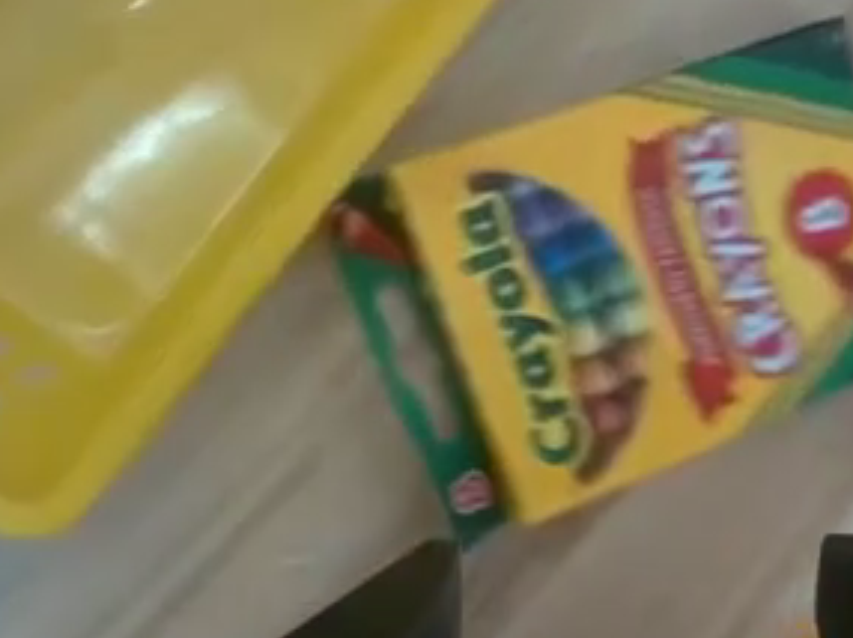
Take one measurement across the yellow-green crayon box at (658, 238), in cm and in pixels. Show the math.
Actual size ≈ 6.8 cm
Opposite edges: (610, 97), (727, 442)
Apparent size = √((727 − 610)² + (442 − 97)²) = 364 px
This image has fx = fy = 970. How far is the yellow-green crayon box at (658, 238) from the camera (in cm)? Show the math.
Depth = focal length × actual size / apparent size = 970 × 6.8 / 364 = 18.1 cm
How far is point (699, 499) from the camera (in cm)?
20.1
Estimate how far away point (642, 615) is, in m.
0.200
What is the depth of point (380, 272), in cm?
17.2
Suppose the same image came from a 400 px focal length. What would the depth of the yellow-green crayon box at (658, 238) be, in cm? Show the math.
Depth = focal length × actual size / apparent size = 400 × 6.8 / 364 = 7.5 cm
